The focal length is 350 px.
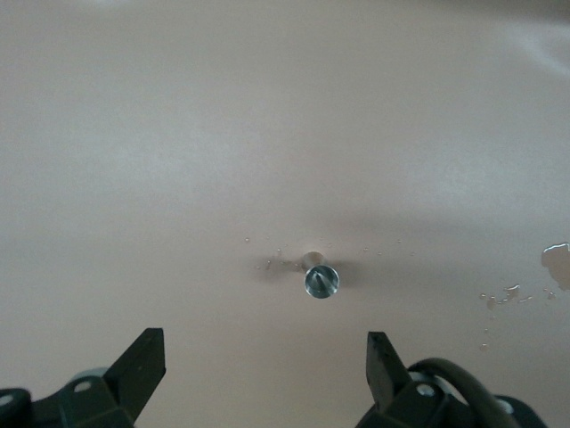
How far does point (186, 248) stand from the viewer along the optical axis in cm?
58.5

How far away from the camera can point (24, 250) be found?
1.904 feet

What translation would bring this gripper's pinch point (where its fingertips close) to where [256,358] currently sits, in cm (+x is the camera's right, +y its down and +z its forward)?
(-4.4, 18.4, 44.1)

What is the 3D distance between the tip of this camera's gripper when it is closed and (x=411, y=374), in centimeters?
7.2

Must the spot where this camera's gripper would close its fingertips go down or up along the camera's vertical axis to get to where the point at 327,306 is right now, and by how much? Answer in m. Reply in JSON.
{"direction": "down", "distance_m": 0.091}

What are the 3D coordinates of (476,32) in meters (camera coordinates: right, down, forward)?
(0.309, -0.303, 0.559)

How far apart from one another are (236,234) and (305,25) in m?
0.359

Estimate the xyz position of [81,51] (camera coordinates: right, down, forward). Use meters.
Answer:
(-0.332, -0.268, 0.551)

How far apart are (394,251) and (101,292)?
508 millimetres

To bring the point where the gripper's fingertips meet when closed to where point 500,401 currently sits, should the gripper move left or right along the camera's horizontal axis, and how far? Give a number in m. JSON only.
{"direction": "right", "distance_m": 0.070}

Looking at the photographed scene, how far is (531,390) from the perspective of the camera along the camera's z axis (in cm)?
61.9

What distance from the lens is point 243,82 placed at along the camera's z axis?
56.0 cm

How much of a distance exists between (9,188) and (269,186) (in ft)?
1.422

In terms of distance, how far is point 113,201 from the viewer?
0.575 metres

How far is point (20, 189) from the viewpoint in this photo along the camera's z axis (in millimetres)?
571

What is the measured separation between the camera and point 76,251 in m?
0.582

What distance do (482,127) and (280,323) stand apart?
47.7 cm

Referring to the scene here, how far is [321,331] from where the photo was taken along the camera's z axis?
60.2cm

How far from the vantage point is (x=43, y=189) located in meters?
0.571

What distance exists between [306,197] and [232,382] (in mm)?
352

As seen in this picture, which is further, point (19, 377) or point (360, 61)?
point (19, 377)

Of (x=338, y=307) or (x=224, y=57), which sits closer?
(x=224, y=57)

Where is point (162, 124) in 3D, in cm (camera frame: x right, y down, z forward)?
(-20.5, -15.3, 56.4)

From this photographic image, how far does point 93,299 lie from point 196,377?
0.224m
